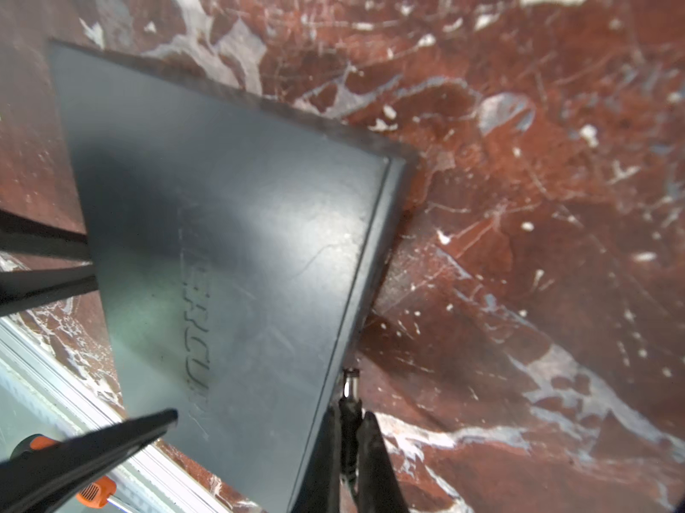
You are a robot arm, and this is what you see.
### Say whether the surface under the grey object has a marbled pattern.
Yes, it does.

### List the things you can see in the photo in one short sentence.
A grey box-like object with raised lettering, black gripper fingers, a reddish-brown marbled surface, and an orange and black item in the corner.

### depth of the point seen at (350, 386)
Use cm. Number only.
9.2

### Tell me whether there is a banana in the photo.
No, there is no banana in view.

